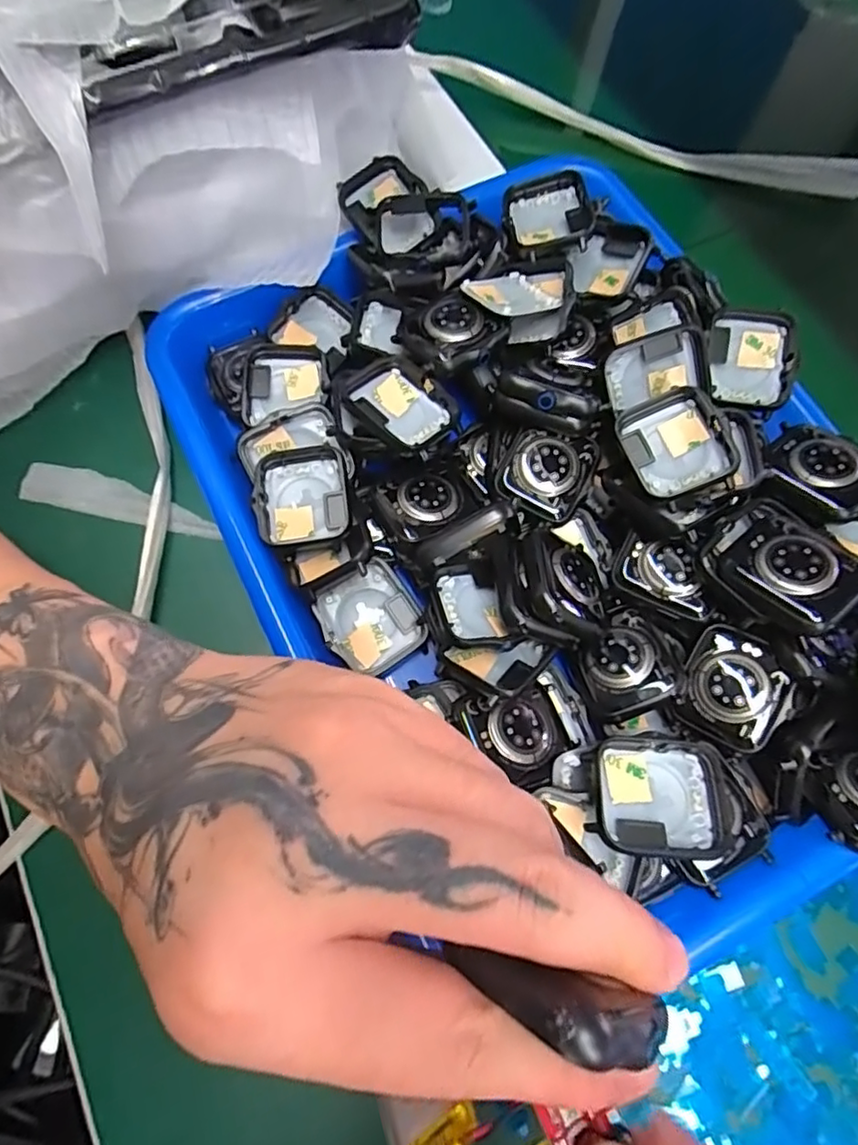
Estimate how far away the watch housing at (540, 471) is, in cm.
25.1
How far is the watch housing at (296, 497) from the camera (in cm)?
25.2
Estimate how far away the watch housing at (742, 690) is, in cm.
22.3
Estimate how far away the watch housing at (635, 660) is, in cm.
23.3
